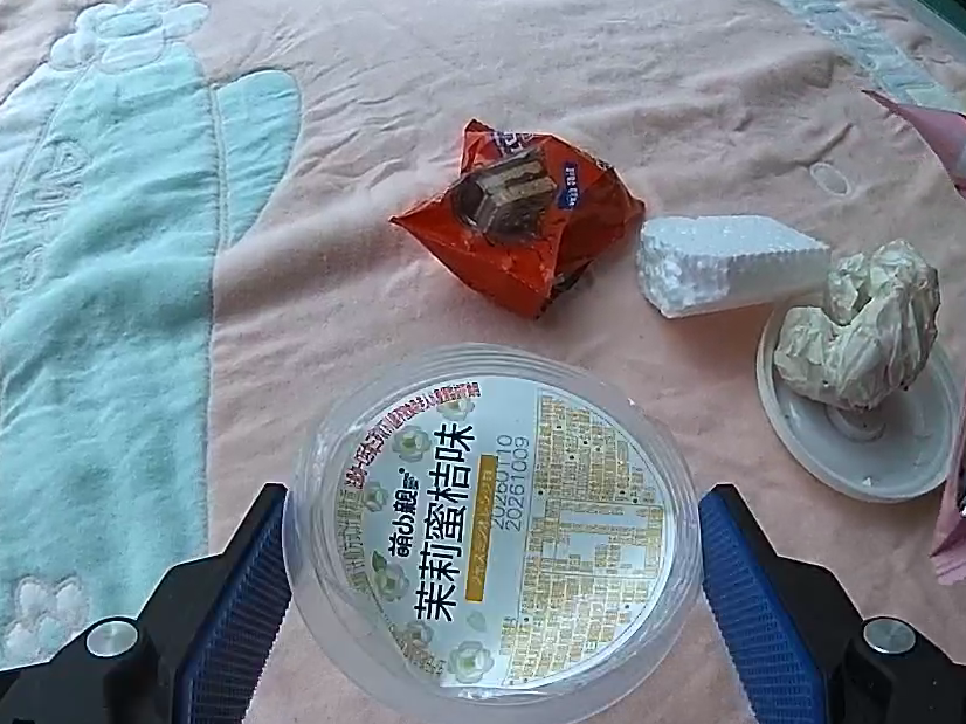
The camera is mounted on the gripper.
If the orange snack wrapper and the white foam block near (x=701, y=264) were packed in a box in reverse order from how the photo shows them, which side would the orange snack wrapper be on, left or right?
=> right
From the camera's view, which side of the orange snack wrapper faces away from the white foam block near (x=701, y=264), left or right, so a sideways reach there won't hit the white foam block near (x=701, y=264)?
=> left
